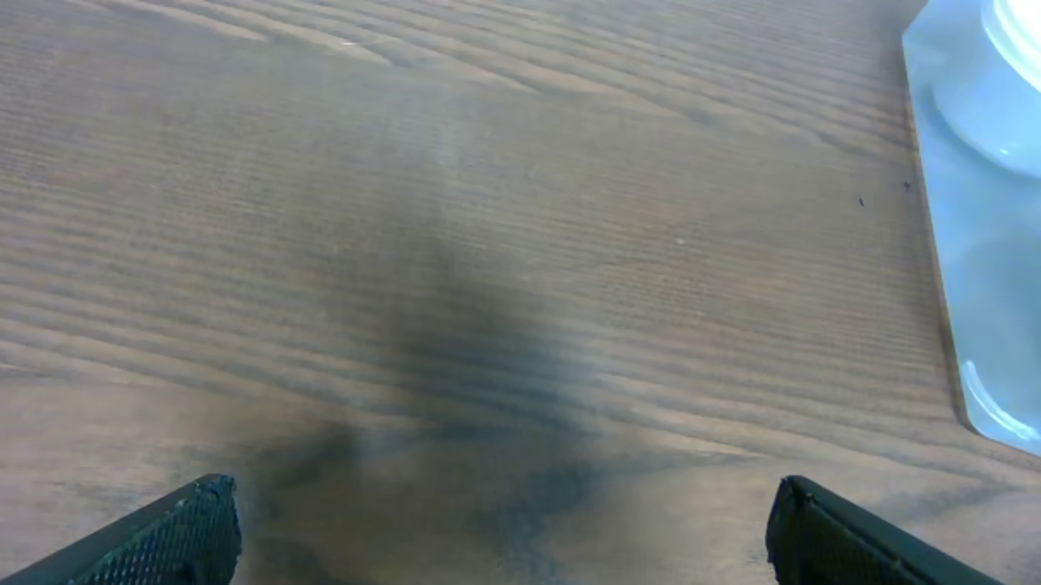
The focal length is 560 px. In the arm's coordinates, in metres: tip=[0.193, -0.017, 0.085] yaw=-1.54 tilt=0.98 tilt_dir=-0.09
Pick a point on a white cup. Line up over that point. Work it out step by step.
White cup: at (990, 79)
Where the gripper would land: (439, 559)
Gap right in the image: about 0.280 m
Gap up in the image: about 0.241 m
Image right, in the arm's axes = (cos(yaw), sin(yaw)) = (cos(-1.54), sin(-1.54)) = (0.031, -1.000)
Image up, in the arm's axes = (-sin(yaw), cos(yaw)) = (1.000, 0.031)
Move = gap right * image right + gap up * image up = 0.280 * (0.031, -1.000) + 0.241 * (1.000, 0.031) = (0.250, -0.273) m
Goal = tip + move = (0.193, -0.017) + (0.250, -0.273) = (0.443, -0.290) m
Length of the move = sqrt(0.250^2 + (-0.273)^2) = 0.370 m
Lined up before the move (within 0.02 m)? 0.370 >= 0.02, so no
